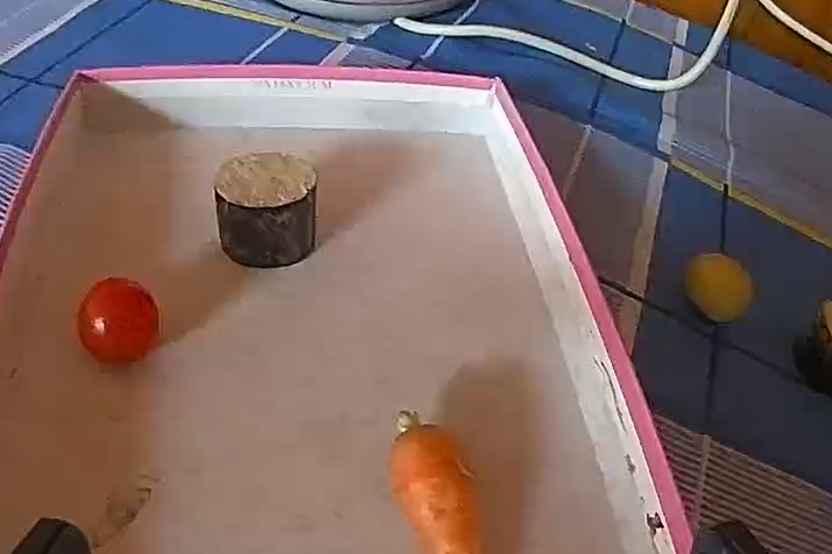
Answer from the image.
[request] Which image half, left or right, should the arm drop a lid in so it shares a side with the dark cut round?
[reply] left
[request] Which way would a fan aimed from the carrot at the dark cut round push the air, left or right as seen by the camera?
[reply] left
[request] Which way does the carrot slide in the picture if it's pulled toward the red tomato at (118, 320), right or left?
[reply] left
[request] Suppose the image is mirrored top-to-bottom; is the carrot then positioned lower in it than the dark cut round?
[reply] no
